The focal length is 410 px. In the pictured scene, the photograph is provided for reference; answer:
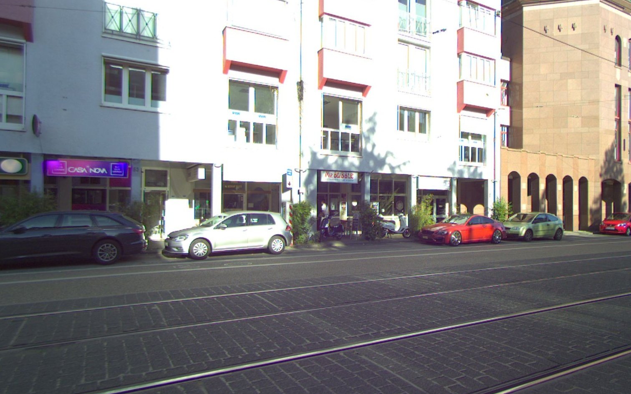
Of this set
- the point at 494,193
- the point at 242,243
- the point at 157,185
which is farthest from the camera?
the point at 494,193

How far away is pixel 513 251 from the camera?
1414cm

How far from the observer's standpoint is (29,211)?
12.7 metres

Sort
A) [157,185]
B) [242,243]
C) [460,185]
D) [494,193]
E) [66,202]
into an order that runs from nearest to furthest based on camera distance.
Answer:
[242,243], [66,202], [157,185], [494,193], [460,185]

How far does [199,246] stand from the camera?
42.7 feet

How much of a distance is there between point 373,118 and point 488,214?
9.13 meters

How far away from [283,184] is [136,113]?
597cm

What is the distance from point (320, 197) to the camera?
78.5 ft

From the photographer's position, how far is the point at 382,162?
19521 mm

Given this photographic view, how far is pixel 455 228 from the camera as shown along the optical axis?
59.3 ft

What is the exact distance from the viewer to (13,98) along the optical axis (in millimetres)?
13364

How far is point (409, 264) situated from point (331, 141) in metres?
9.51

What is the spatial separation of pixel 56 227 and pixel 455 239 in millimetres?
14870

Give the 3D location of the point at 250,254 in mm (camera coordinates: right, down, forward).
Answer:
(-2191, 1869, 14109)

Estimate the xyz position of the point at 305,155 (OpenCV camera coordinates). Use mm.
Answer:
(-414, -1723, 17649)

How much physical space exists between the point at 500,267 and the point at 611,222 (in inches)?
852

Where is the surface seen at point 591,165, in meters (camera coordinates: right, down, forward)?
(19.31, -2.11, 27.75)

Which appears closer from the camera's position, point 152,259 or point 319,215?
point 152,259

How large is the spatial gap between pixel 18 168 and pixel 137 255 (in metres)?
4.33

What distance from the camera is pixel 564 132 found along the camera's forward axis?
28227mm

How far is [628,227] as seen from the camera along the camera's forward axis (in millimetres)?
25553

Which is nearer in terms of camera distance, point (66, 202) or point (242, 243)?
point (242, 243)

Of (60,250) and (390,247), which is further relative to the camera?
(390,247)
